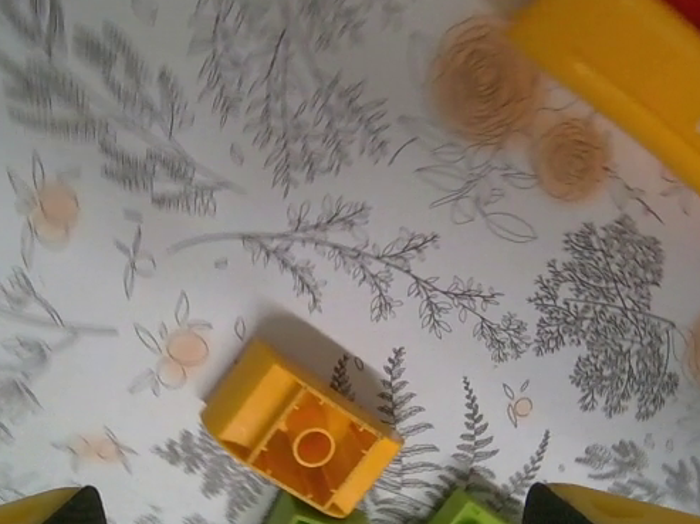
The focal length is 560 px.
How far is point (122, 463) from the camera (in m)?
0.18
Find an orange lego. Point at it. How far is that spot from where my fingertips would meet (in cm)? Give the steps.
Where the fingertips would meet: at (313, 511), depth ≈ 9.4 cm
Orange lego: at (277, 418), depth ≈ 16.7 cm
Forward = object depth - fingertip depth = 16.7 - 9.4 = 7.3 cm
Right of the fingertips ≈ -0.9 cm
Down from the fingertips ≈ -0.2 cm
Total distance = √(forward² + right² + down²) = √(7.3² + (-0.9)² + (-0.2)²) = 7.4 cm
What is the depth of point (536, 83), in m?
0.18
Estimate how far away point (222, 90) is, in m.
0.16
